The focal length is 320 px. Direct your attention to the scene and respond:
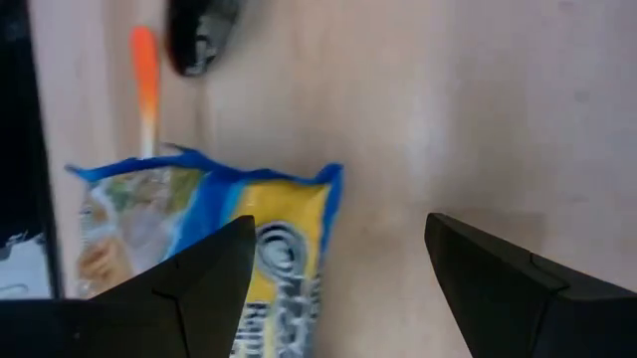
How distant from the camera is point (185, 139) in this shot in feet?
0.522

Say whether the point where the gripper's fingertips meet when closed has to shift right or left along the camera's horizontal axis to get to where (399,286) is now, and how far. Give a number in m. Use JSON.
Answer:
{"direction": "right", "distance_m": 0.021}

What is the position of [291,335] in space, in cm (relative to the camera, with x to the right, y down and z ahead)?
(-0.9, 5.7, 11.5)

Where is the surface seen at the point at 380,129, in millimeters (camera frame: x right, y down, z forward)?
(23, -17, 119)

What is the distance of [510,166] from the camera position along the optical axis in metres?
0.103

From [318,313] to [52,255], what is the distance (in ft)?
0.672

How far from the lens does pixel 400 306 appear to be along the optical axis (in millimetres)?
124

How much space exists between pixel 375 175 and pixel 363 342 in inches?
2.75

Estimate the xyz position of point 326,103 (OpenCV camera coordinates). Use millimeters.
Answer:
(4, -28, 126)

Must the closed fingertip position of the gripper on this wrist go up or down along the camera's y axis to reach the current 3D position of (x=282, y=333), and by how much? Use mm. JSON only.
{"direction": "down", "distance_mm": 37}

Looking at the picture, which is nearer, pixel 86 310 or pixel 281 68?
pixel 86 310

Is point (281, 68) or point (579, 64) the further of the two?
point (281, 68)

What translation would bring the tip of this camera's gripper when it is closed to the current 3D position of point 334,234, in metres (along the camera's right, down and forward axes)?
(-0.003, 0.005, 0.023)

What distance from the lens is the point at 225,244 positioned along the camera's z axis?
0.083m

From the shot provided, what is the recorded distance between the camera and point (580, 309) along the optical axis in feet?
0.184

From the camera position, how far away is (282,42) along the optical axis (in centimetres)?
13.0

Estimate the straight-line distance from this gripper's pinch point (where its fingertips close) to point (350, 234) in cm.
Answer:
2.1

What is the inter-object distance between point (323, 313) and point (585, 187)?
10.5 centimetres

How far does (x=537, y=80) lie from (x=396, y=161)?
4.9 centimetres

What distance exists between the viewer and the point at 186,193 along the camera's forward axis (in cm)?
12.5

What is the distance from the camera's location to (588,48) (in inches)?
3.58

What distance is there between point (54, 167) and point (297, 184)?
0.630 feet

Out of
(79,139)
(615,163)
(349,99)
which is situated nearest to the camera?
(615,163)

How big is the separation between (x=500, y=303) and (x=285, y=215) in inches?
2.63

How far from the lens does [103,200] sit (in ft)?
0.424

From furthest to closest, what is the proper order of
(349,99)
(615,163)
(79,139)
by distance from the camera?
(79,139) > (349,99) > (615,163)
